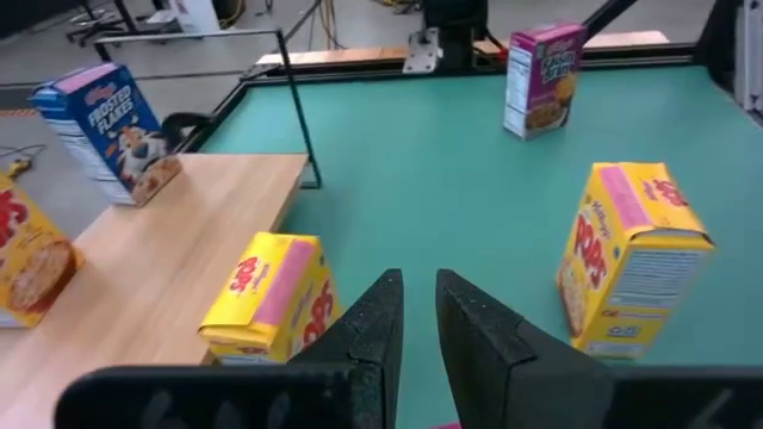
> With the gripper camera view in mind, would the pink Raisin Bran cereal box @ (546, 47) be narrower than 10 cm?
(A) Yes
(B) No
(A)
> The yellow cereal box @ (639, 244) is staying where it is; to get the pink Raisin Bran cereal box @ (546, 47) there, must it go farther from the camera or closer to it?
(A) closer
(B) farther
(A)
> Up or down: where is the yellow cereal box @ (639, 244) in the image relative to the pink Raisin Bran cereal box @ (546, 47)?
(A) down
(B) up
(A)
